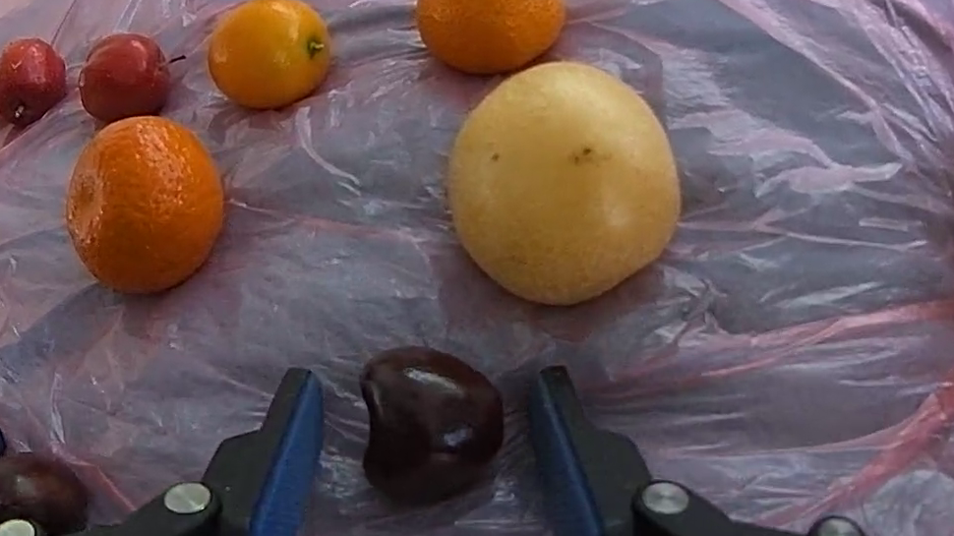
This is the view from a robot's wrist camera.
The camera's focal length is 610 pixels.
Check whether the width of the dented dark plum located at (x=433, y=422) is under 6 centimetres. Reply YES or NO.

YES

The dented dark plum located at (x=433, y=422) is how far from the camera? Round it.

10 centimetres

